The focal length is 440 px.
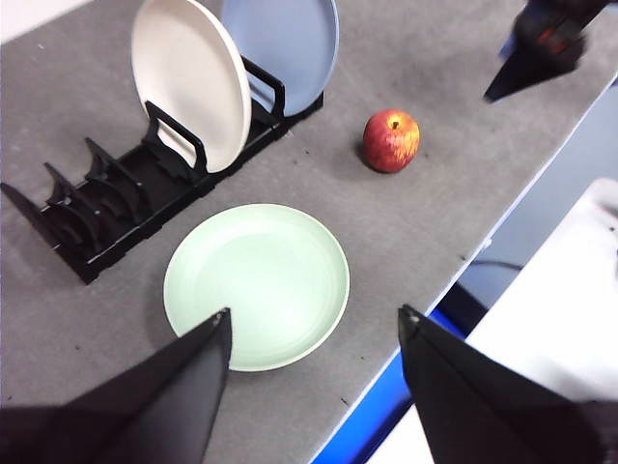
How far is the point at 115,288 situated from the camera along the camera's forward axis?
49.9 cm

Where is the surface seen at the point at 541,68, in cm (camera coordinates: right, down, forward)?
(22.5, -16.5, 44.1)

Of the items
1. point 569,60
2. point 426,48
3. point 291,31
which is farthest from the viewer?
point 426,48

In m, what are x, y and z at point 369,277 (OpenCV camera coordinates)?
(0.062, 0.053, 0.510)

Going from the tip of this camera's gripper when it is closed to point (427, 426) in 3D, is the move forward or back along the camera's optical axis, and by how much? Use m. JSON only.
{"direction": "back", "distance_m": 0.023}

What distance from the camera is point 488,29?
0.760 meters

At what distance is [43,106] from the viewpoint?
64.8cm

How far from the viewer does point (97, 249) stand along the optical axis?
49.8 cm

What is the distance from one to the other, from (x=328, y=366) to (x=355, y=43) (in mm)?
540

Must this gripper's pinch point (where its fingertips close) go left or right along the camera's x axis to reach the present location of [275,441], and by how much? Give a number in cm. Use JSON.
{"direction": "left", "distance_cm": 3.8}

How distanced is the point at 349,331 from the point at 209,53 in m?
0.348

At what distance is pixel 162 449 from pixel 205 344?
0.97 inches

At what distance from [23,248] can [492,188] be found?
1.935 feet

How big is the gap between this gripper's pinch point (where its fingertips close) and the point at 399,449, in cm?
34.7

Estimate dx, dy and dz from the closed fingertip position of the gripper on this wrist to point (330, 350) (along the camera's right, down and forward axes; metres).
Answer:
(0.015, 0.098, 0.332)

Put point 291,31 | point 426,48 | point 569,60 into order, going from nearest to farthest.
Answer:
point 569,60, point 291,31, point 426,48

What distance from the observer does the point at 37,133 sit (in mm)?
620

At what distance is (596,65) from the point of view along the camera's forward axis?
0.719m

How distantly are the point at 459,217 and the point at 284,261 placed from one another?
0.230 m

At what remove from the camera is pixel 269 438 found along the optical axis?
16.51 inches

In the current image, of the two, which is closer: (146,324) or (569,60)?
(569,60)

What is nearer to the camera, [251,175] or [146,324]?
[146,324]

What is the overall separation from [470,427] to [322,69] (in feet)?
1.765

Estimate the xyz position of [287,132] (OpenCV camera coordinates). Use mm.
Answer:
(-42, -143, 629)

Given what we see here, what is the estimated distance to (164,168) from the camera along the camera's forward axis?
1.886 ft

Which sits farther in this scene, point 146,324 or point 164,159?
point 164,159

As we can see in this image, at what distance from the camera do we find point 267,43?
603 millimetres
